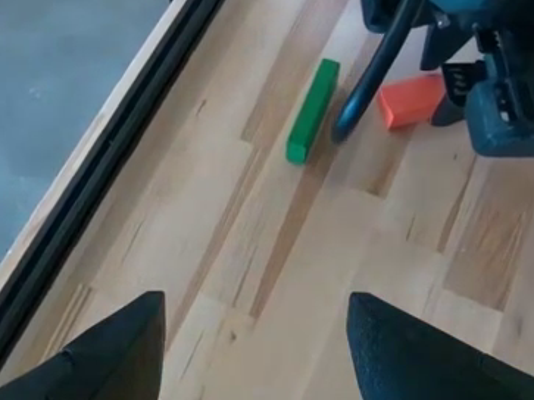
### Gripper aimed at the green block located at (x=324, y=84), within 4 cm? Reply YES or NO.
NO

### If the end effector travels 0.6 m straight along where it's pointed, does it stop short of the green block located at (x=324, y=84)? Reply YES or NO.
NO

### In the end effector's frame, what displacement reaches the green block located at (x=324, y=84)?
6.3 cm to the right, 3.9 cm up, 26.0 cm forward

